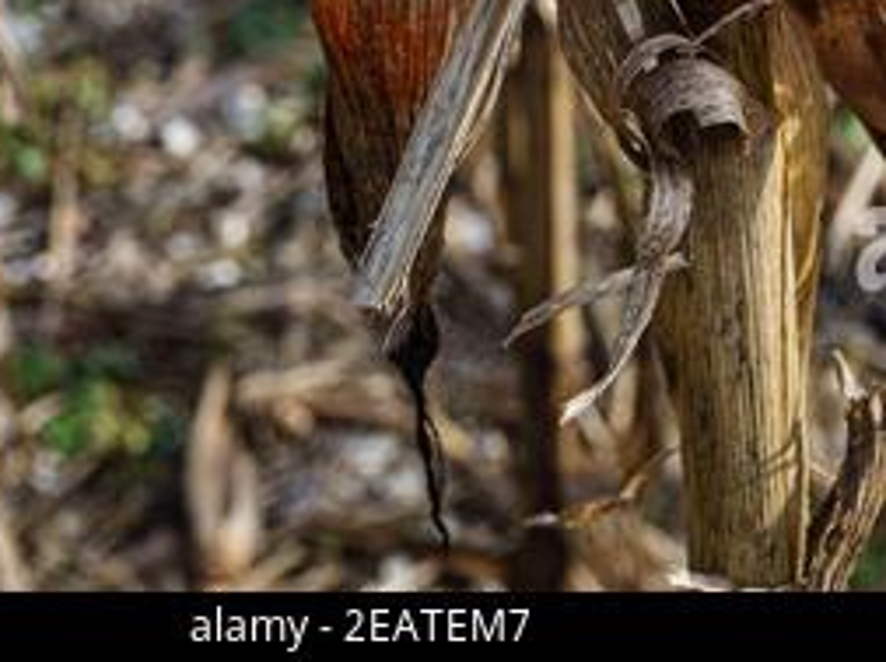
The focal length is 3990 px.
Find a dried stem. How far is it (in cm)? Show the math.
Location: (544, 278)
Opposite edges: (537, 12), (544, 586)
Size in the image = √((544 - 537)² + (586 - 12)²) = 574 px
True size ≈ 20.2 cm
Distance = focal length × true size / size in the image = 3990 × 20.2 / 574 = 140.4 cm
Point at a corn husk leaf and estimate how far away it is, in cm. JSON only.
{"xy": [464, 85], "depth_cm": 80.4}
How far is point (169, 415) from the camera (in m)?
1.83
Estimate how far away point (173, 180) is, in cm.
204.7
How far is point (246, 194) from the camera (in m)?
2.04
